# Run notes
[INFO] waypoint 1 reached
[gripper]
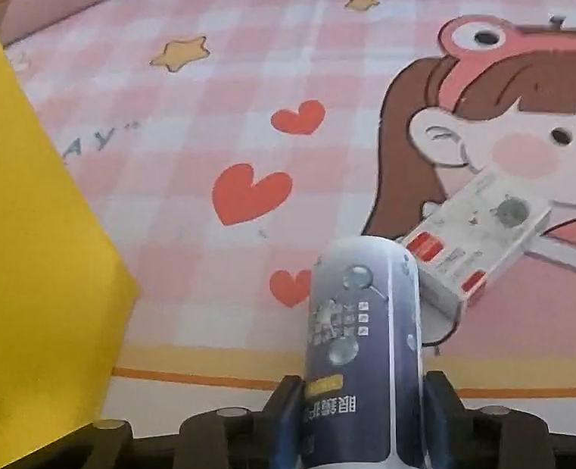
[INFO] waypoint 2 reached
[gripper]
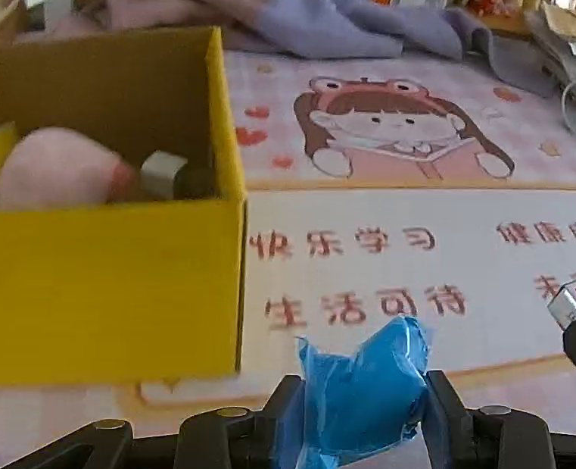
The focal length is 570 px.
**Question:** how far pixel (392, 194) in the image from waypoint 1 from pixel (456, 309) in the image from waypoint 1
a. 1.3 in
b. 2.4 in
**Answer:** b

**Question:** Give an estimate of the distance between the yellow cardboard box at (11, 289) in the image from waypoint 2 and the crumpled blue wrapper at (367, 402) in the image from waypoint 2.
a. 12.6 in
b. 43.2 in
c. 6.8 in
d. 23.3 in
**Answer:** c

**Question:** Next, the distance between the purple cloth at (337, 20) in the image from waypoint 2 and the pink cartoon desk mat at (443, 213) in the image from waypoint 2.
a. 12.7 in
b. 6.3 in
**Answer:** a

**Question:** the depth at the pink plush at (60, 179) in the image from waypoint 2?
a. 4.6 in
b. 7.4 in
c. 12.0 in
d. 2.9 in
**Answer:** c

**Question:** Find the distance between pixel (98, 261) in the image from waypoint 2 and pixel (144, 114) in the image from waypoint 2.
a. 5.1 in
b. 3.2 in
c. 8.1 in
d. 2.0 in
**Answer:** c

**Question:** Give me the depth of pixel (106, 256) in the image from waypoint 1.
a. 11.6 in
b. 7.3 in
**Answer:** b

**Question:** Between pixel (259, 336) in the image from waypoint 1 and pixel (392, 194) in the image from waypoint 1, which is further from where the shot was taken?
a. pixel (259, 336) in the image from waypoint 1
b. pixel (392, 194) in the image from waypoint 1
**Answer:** b

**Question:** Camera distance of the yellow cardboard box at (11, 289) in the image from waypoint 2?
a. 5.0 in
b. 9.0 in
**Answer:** b

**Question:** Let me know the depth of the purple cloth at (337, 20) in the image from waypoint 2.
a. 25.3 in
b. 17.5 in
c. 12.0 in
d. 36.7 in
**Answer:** a

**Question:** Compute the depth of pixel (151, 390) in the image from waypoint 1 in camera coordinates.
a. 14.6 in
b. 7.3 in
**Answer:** b

